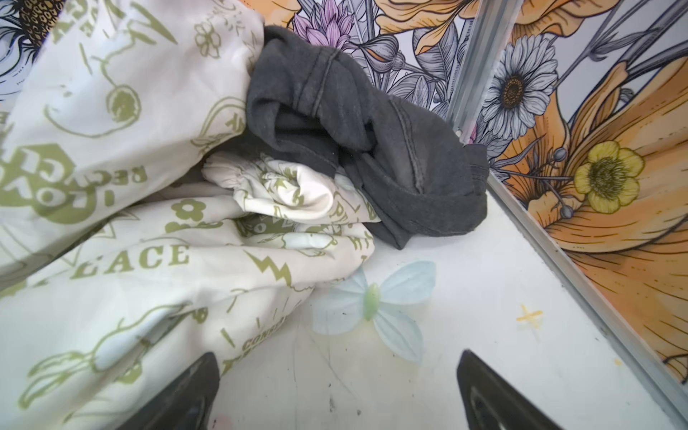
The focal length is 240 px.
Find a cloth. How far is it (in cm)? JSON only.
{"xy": [326, 121], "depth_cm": 14.3}
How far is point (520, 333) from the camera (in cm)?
18.0
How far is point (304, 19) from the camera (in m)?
0.33
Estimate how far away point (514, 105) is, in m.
0.34
